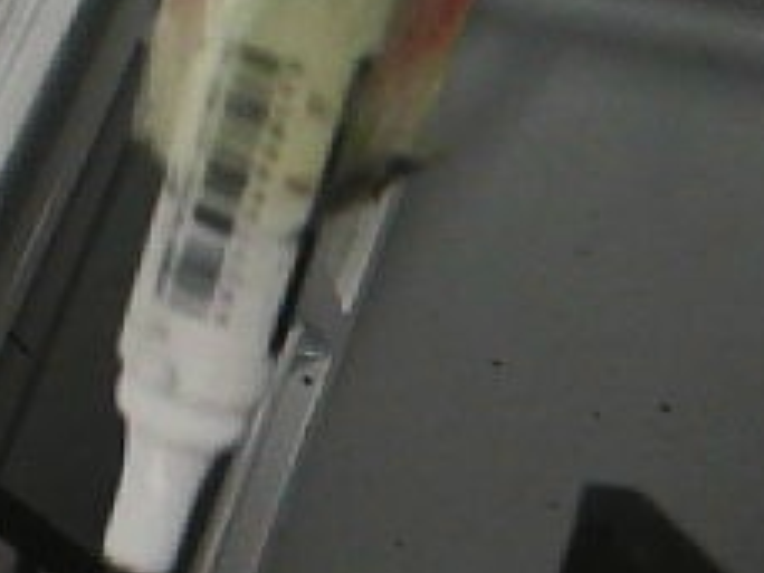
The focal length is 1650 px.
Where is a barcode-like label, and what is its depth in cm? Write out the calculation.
Position in the image: (242, 112)
Edges: (187, 309), (261, 51)
Size in the image = sqrt((261 - 187)^2 + (309 - 51)^2) = 268 px
Real size ≈ 2.3 cm
Depth = focal length * real size / size in the image = 1650 * 2.3 / 268 = 14.2 cm
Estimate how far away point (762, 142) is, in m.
1.13
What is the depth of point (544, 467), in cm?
106.2
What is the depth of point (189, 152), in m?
0.14
